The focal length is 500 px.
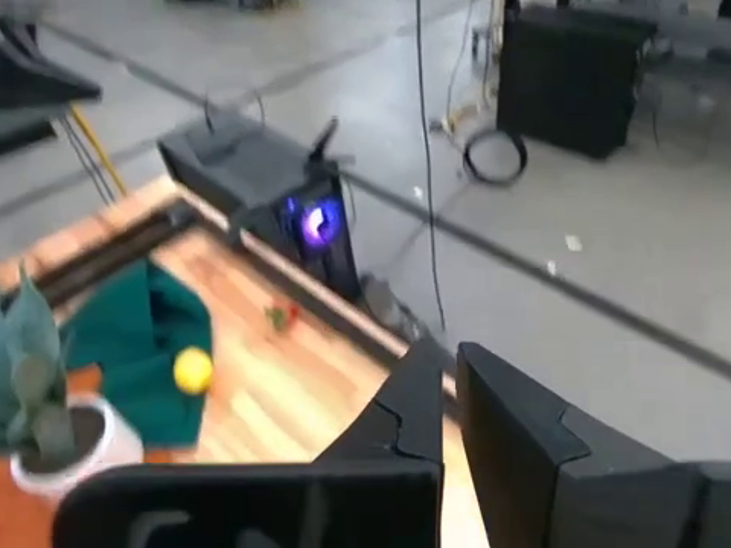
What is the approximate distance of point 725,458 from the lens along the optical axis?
1322mm

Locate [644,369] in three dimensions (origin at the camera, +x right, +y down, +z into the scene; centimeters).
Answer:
(91.3, 31.1, 155.1)

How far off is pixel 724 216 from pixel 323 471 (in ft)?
8.344

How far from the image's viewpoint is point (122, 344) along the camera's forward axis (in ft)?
2.091

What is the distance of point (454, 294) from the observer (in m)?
1.853

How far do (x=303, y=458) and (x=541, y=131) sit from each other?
2376mm

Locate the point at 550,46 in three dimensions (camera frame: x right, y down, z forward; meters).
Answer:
(0.838, -1.029, 2.181)

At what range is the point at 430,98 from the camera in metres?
2.953

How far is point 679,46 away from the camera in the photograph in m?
2.563

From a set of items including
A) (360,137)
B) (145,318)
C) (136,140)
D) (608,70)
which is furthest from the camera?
(136,140)

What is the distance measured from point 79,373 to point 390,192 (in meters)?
1.856

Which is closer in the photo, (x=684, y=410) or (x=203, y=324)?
(x=203, y=324)

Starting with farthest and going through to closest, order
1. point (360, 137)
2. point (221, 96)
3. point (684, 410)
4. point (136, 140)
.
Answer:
point (221, 96) → point (136, 140) → point (360, 137) → point (684, 410)

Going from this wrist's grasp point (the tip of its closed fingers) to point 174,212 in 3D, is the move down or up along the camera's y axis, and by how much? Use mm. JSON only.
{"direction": "up", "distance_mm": 123}

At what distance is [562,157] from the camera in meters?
2.429

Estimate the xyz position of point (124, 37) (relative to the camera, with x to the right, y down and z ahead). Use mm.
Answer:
(-1999, -1969, 4184)

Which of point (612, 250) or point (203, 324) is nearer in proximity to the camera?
point (203, 324)

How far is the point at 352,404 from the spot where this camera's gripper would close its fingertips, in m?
0.482

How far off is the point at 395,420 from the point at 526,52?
2.534 meters

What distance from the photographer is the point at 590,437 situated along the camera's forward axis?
6.3 centimetres

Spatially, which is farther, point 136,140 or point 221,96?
point 221,96

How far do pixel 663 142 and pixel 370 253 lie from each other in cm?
167.1

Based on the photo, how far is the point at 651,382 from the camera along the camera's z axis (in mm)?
1514

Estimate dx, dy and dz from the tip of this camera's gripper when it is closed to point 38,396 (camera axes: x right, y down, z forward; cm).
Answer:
(-27.9, 8.0, 29.8)

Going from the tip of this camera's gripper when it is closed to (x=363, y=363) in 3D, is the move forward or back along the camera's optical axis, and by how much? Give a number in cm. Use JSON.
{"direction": "forward", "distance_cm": 50.3}

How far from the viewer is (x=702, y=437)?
4.498 ft

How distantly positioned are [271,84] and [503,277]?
221.4cm
